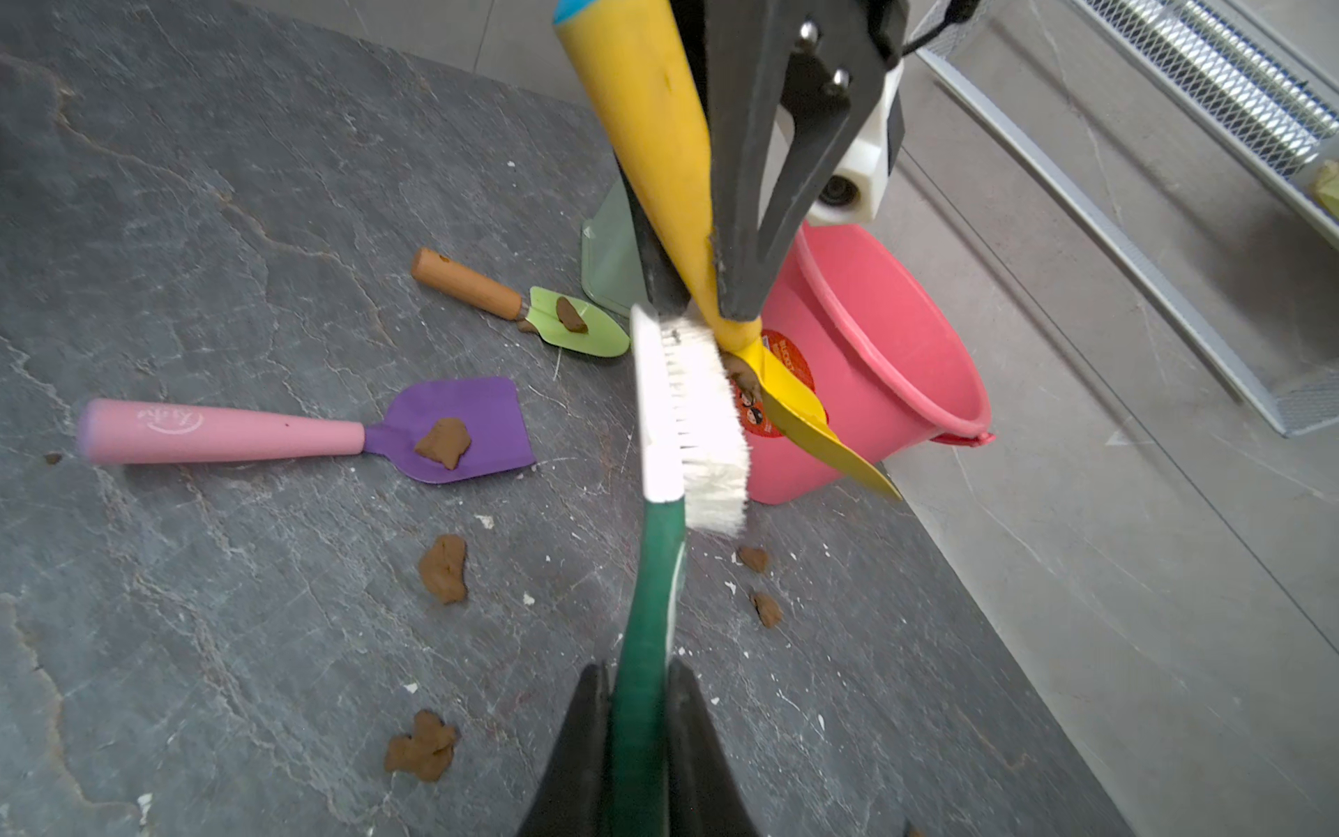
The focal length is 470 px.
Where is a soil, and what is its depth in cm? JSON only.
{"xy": [420, 754], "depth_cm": 21.1}
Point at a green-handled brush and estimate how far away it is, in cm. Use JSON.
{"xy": [694, 448], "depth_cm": 11.6}
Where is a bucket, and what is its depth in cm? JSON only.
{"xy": [899, 347], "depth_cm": 43.7}
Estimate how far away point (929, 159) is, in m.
0.554
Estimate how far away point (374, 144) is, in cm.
40.1
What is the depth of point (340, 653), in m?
0.221
